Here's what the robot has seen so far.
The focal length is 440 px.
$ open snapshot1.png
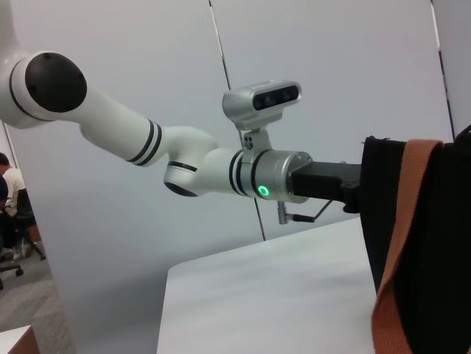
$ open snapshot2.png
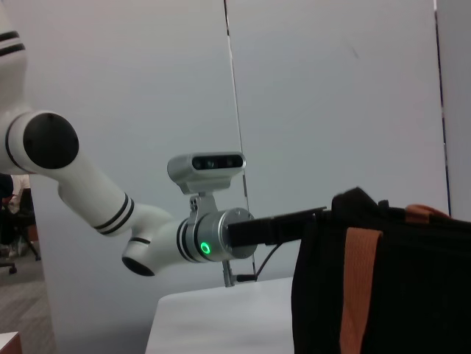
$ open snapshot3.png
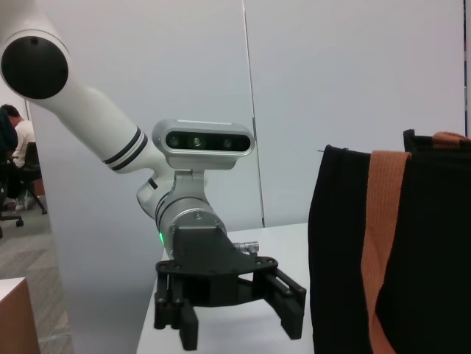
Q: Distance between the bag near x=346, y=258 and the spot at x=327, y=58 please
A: ~56.8 centimeters
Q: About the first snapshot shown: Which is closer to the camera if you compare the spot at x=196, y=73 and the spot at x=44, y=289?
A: the spot at x=196, y=73
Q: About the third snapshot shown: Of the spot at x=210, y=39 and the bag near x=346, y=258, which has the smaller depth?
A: the bag near x=346, y=258
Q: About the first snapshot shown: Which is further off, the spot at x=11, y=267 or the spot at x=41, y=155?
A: the spot at x=11, y=267
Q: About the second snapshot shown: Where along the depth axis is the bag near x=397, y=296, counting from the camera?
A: ~31.6 centimeters
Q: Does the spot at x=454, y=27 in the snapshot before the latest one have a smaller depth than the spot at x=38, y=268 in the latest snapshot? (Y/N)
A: Y
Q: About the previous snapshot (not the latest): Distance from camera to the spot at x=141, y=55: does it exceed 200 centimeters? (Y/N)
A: N
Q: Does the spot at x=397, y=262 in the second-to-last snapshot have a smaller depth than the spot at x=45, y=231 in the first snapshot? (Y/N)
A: Y
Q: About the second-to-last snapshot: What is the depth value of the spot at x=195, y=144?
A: ~84.5 centimeters
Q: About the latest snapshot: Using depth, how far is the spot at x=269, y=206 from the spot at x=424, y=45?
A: ~40.9 centimeters
